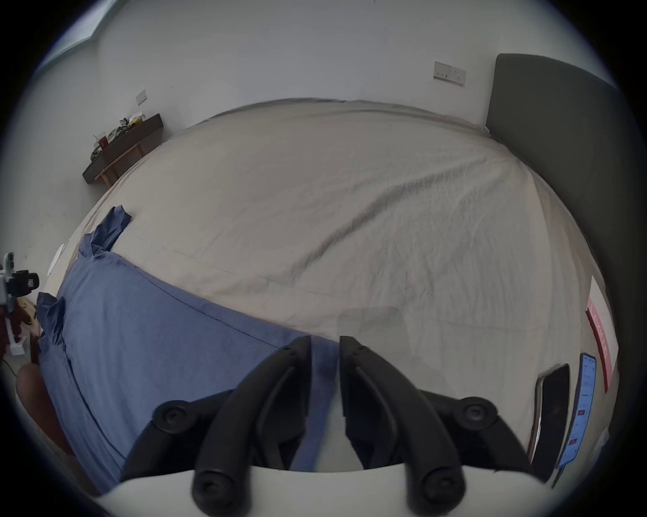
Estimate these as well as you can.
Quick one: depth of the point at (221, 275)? 16.7 centimetres
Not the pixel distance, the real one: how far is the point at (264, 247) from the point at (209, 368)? 12.0 centimetres
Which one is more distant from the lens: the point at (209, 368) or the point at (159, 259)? the point at (159, 259)
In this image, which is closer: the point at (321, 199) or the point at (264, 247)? the point at (264, 247)
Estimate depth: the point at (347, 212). 20.7 centimetres
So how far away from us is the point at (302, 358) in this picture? 8.5 centimetres
